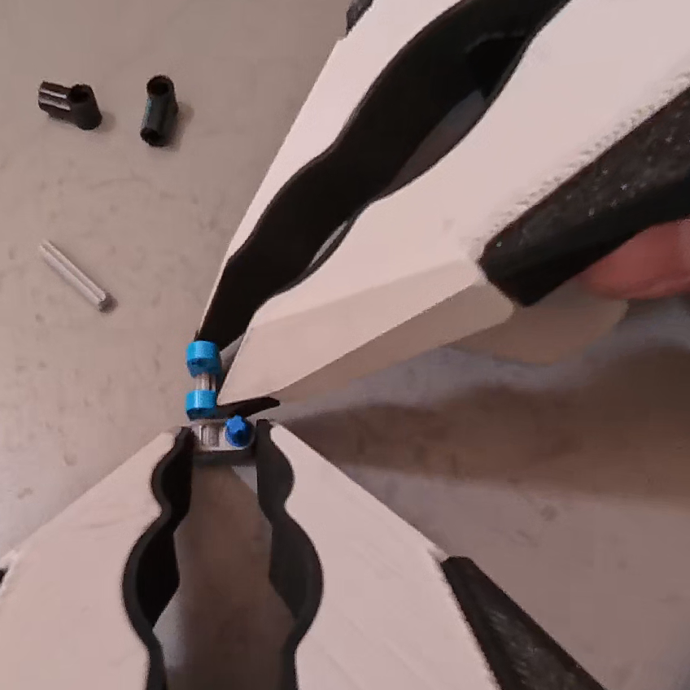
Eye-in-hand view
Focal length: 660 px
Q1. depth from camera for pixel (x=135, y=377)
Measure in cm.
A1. 15.7

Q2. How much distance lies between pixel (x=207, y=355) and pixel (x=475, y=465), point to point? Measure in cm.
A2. 6.7

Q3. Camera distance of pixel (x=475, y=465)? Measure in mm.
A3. 156

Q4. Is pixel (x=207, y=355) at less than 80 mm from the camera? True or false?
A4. false

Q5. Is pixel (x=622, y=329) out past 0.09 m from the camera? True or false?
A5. true

